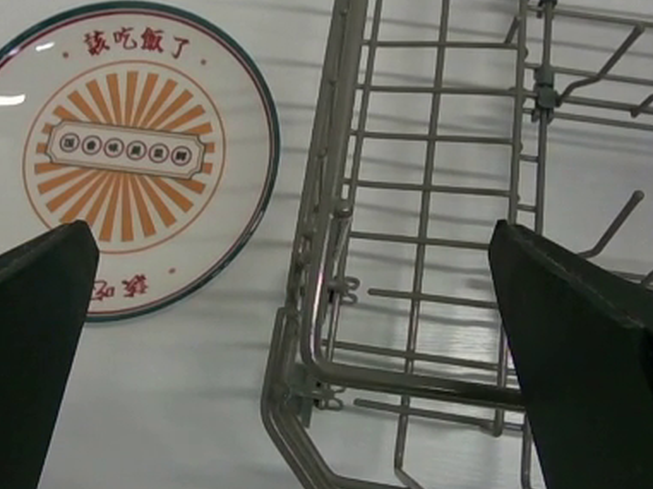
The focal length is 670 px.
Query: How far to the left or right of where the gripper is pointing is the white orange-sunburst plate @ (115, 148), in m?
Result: Should be 0.113 m left.
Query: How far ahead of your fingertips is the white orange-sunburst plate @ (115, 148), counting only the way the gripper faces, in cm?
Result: Around 18.3 cm to go.
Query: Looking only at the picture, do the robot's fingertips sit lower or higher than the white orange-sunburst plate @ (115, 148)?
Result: In the picture, the robot's fingertips appear lower than the white orange-sunburst plate @ (115, 148).
